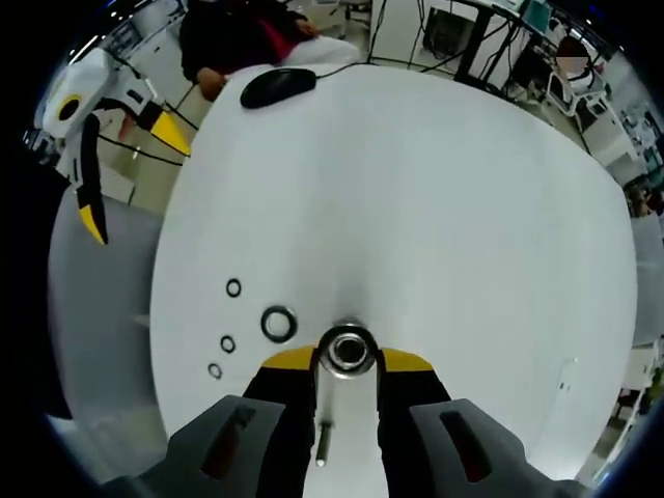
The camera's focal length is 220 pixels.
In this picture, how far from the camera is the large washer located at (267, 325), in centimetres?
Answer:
About 19.0 cm from the camera.
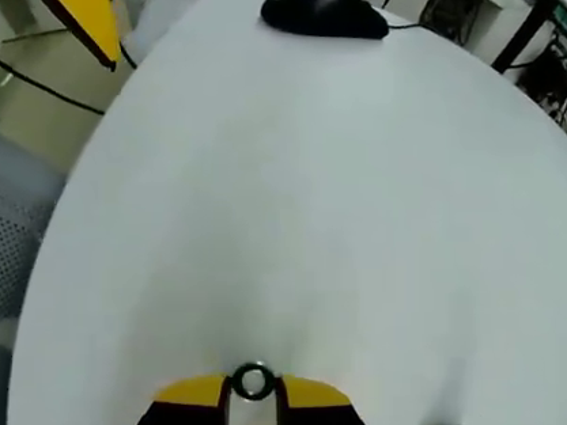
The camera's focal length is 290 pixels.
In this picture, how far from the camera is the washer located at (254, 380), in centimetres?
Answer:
About 11.3 cm from the camera.
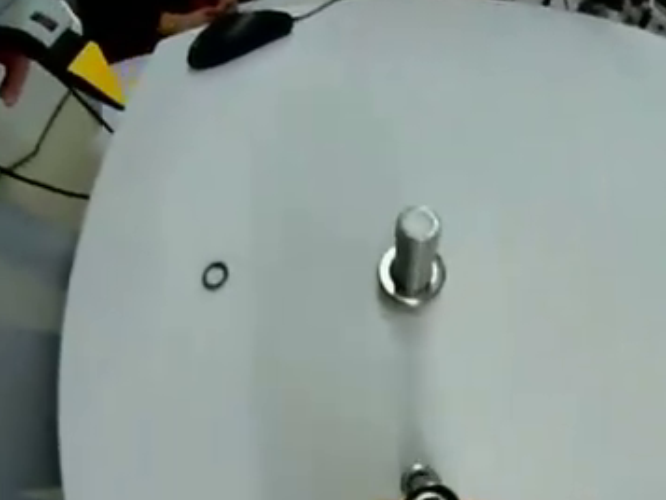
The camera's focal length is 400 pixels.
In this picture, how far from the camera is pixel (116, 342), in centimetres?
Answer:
About 23.0 cm from the camera.
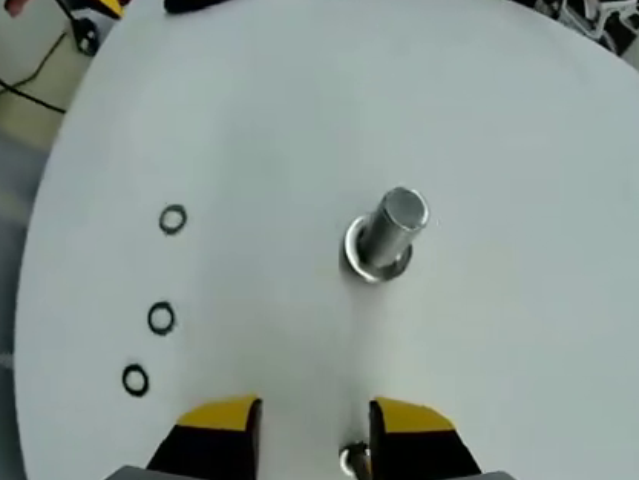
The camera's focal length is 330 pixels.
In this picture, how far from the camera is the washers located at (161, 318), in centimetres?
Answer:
About 16.3 cm from the camera.
